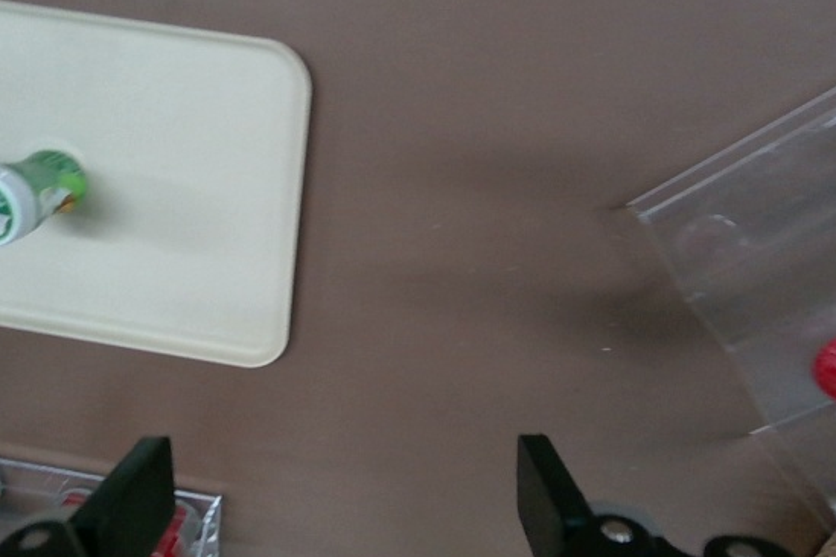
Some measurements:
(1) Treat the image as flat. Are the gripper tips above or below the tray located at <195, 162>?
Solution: The gripper tips appear below the tray located at <195, 162> in the image.
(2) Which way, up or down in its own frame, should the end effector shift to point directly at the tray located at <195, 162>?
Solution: Move up.
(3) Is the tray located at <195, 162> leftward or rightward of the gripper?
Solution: Left for the tray located at <195, 162>.
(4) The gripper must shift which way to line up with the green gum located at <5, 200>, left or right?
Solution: Left, that's it.
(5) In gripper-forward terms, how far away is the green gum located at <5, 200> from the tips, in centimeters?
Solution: About 24cm.
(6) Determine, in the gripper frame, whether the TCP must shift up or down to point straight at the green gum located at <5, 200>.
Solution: Go up.
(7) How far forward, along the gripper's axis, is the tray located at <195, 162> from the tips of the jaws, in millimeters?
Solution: About 309mm along the axis.
